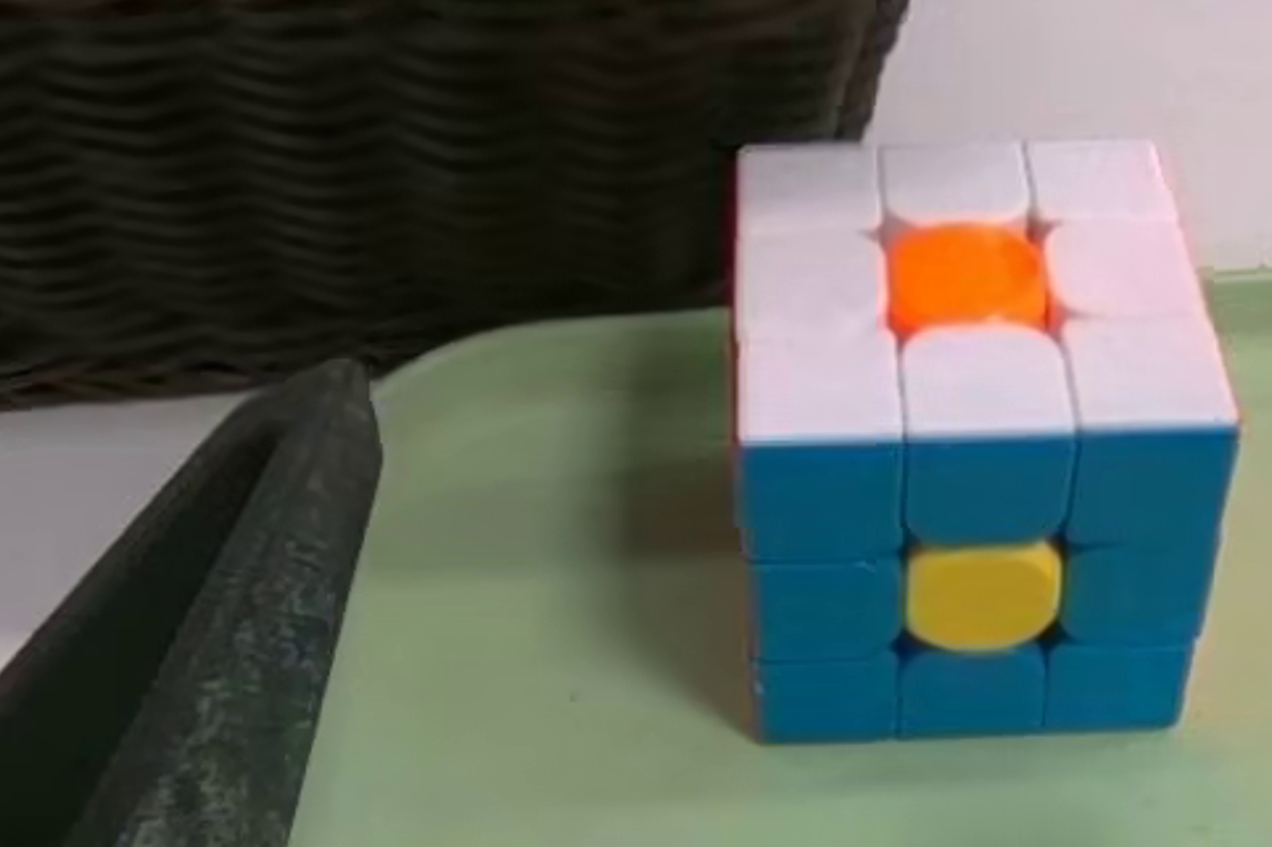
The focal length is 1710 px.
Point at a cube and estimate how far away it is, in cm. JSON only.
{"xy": [980, 439], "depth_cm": 18.5}
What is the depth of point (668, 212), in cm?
24.5
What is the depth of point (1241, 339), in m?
0.279
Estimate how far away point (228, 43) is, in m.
0.201
